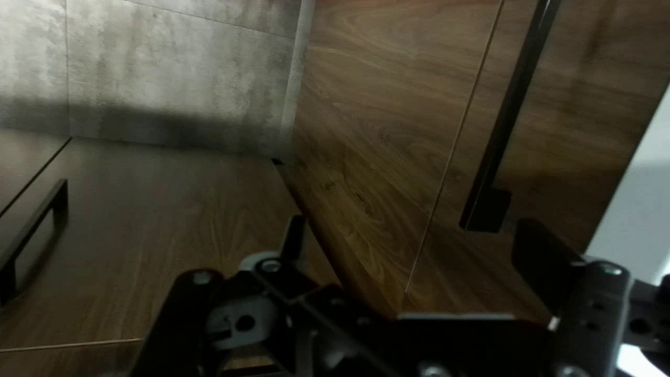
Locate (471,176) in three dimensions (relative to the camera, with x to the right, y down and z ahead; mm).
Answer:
(121, -12, 346)

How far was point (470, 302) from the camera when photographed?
34.1 centimetres

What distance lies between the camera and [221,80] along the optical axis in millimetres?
913

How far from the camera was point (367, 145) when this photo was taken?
54.7cm

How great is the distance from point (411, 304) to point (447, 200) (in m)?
0.13

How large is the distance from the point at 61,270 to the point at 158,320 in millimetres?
390

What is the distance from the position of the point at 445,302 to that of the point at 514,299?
0.09m

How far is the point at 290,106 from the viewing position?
3.263 feet

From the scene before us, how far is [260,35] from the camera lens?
90.4cm

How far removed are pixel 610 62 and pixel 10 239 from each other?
578 millimetres

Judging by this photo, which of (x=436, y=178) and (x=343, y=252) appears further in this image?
(x=343, y=252)

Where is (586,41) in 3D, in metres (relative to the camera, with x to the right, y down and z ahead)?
(0.164, -0.098, 0.253)

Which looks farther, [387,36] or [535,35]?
[387,36]

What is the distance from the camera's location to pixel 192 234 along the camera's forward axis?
0.52 m

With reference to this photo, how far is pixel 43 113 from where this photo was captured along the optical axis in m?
0.81

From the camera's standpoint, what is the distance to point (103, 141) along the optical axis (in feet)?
2.59

